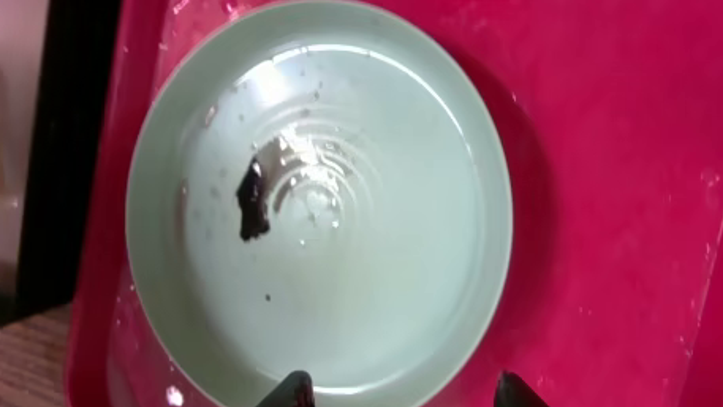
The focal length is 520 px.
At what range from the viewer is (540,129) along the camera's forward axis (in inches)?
7.89

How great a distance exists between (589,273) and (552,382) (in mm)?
46

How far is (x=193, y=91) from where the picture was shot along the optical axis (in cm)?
25.5

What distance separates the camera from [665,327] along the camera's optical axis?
0.590 feet

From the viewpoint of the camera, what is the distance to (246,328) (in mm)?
252

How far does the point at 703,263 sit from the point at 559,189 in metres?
0.058

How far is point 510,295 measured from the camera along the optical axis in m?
0.204

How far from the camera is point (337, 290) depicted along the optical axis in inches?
9.16

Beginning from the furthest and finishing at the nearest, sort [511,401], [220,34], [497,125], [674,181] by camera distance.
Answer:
1. [220,34]
2. [497,125]
3. [674,181]
4. [511,401]

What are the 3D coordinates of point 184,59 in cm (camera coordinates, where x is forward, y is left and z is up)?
(24.9, 8.3, 6.8)

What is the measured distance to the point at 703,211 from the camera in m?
0.176

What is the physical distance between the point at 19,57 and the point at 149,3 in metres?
0.108

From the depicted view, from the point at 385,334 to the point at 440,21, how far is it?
13.7cm

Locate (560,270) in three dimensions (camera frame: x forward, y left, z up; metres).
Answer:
(0.196, -0.079, -0.026)

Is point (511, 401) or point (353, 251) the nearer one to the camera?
point (511, 401)

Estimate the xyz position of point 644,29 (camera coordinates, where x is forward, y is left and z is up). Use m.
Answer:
(0.185, -0.107, 0.066)

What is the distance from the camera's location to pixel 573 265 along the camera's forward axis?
0.636 feet

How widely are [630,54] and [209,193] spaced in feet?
0.658

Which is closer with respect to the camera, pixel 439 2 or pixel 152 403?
pixel 439 2

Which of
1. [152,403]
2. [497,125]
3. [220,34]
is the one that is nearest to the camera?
[497,125]

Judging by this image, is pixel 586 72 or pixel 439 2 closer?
pixel 586 72

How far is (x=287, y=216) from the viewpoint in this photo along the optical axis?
0.803ft

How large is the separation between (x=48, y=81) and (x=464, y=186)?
205mm
